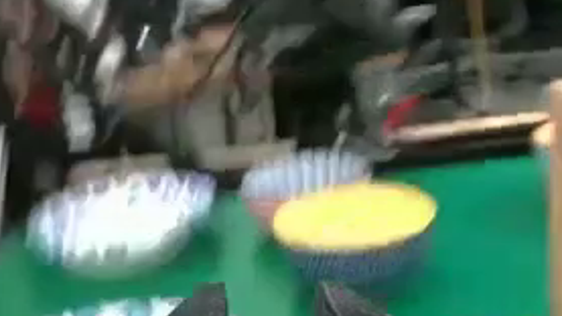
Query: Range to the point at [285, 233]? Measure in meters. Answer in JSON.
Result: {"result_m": 0.502}
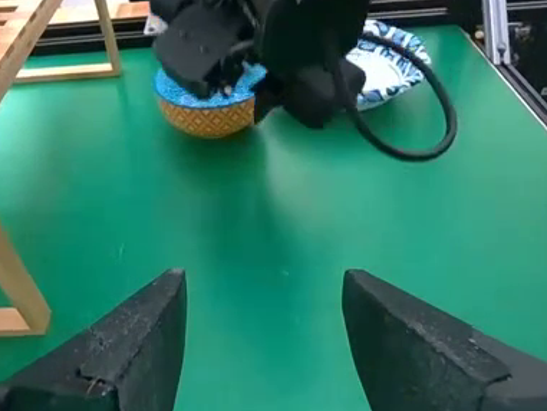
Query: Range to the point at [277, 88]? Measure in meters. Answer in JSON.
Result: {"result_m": 0.349}
